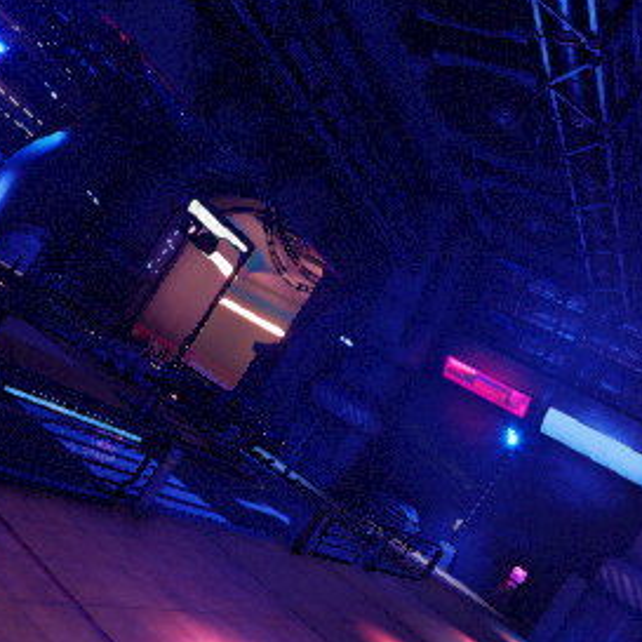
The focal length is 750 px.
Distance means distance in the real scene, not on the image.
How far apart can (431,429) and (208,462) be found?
1646 centimetres

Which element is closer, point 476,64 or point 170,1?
point 476,64

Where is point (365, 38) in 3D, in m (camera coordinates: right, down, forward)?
(1.10, -8.32, 23.55)

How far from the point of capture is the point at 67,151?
136ft

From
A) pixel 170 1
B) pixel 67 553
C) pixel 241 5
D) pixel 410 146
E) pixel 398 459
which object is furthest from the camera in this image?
pixel 398 459

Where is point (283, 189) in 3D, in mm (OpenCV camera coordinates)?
(-1627, -4845, 28698)

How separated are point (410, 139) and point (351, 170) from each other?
4.92 m

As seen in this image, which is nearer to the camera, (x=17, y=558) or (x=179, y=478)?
(x=17, y=558)

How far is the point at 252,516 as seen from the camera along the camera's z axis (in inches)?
661

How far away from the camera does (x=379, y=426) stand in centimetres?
3322

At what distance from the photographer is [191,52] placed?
22.4m

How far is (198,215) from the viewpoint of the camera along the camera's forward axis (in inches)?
1169

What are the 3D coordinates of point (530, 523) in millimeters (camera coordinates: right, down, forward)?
(8025, 8170, 31348)

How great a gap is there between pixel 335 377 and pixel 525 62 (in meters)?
17.5

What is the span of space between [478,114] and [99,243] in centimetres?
2788

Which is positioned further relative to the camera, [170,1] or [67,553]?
[170,1]

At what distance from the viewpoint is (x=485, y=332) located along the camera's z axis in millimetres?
33936

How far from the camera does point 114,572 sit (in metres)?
7.45

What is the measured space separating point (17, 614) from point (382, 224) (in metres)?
23.6

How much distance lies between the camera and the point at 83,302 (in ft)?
137

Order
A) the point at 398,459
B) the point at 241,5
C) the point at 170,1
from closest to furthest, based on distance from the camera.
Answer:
the point at 241,5 → the point at 170,1 → the point at 398,459

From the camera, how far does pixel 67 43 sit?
35802 millimetres

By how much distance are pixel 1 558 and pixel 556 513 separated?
2828 cm
